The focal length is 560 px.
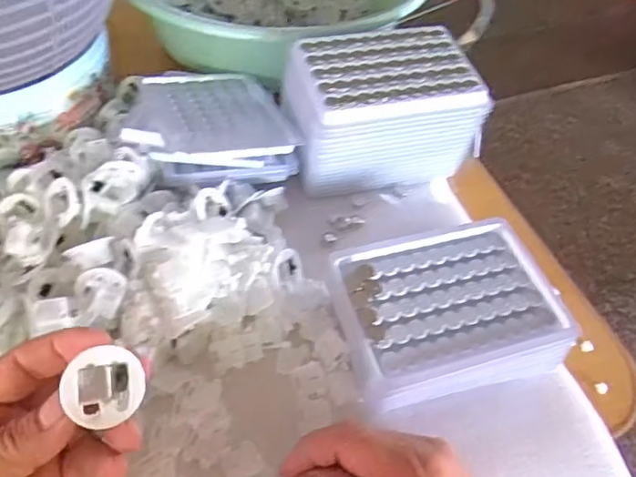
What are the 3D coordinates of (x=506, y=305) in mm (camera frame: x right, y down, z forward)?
(117, 42, 347)

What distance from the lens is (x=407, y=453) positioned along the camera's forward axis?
0.257 m

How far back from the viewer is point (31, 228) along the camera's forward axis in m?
0.357

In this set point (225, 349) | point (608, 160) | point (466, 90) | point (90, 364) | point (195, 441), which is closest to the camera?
point (90, 364)

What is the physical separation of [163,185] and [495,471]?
0.954 ft

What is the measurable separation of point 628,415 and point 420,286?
0.161 meters

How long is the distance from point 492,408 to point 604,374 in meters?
0.094

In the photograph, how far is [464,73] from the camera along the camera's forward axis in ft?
1.323

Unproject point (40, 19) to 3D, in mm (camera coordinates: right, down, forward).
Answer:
(-176, -139, 353)

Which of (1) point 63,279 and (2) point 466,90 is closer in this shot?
(1) point 63,279

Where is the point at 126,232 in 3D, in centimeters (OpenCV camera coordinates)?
(-12.4, -0.4, 36.1)

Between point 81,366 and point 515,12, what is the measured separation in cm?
218.2

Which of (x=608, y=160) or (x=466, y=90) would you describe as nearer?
(x=466, y=90)

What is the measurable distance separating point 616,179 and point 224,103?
4.647 feet

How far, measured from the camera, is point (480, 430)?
33.4 centimetres

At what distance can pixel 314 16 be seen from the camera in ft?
1.844

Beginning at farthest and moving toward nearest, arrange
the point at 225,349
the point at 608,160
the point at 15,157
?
1. the point at 608,160
2. the point at 15,157
3. the point at 225,349

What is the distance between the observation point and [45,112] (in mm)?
422

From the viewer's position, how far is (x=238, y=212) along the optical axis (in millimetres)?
395

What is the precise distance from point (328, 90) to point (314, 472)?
0.241 m

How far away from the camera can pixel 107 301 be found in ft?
1.070

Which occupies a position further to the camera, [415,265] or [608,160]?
[608,160]

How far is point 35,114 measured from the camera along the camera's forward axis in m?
0.417
